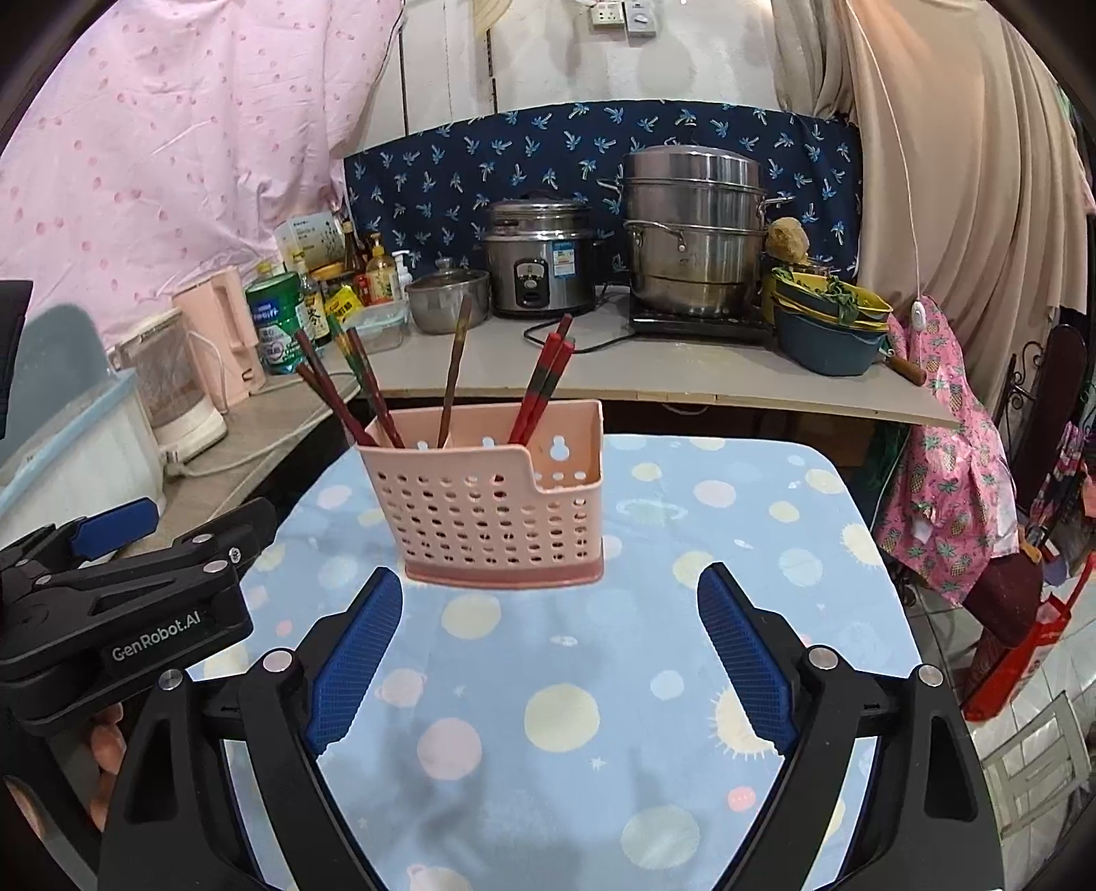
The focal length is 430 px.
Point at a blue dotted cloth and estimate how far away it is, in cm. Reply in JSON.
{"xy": [565, 737], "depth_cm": 24.6}
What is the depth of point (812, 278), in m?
0.681
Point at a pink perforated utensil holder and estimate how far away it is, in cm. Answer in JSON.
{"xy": [477, 512], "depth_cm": 31.8}
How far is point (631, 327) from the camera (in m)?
0.812
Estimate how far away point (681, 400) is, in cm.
58.3
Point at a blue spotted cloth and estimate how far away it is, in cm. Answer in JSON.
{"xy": [424, 190], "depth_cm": 97.9}
